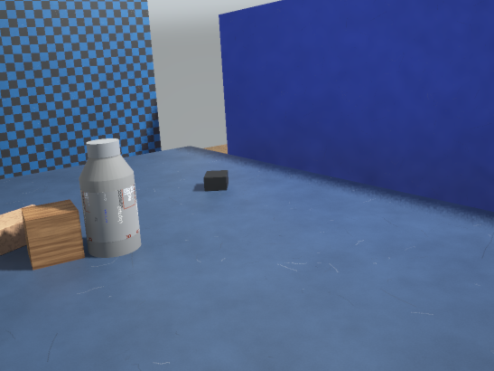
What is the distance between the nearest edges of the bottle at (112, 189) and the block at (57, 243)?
0.006 metres
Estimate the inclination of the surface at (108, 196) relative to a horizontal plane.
90°
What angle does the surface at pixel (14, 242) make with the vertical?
0°
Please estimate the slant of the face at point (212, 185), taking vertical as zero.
0°
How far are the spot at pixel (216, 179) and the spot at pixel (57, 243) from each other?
0.254 metres
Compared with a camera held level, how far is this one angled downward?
15°
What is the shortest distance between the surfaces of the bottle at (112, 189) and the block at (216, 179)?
0.172 metres
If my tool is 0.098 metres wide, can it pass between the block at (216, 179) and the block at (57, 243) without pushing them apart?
yes
